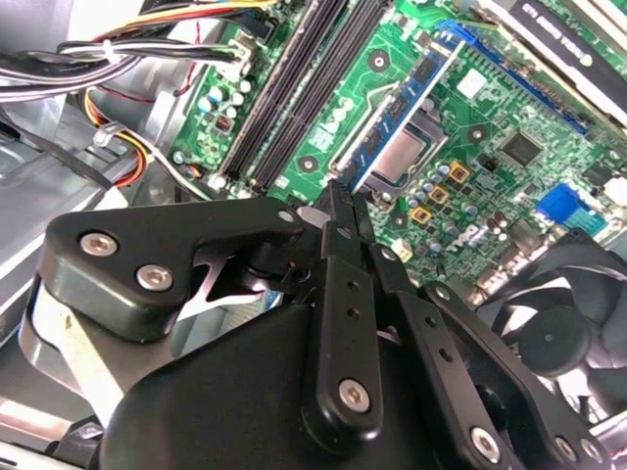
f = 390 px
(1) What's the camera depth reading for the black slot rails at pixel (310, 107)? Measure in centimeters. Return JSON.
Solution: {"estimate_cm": 23.0}
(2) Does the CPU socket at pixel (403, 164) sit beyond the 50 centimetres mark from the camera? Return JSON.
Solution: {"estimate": false}
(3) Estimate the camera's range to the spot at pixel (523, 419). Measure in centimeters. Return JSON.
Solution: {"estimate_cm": 8.9}
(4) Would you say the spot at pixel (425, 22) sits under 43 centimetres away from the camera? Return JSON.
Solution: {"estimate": true}
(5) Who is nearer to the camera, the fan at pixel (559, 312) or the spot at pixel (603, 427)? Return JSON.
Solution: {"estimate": "spot at pixel (603, 427)"}
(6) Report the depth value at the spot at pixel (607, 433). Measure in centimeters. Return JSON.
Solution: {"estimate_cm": 15.2}
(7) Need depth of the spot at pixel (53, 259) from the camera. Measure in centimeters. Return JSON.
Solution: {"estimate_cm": 6.9}
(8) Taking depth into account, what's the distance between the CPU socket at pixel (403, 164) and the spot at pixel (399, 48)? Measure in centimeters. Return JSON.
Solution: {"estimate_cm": 6.7}
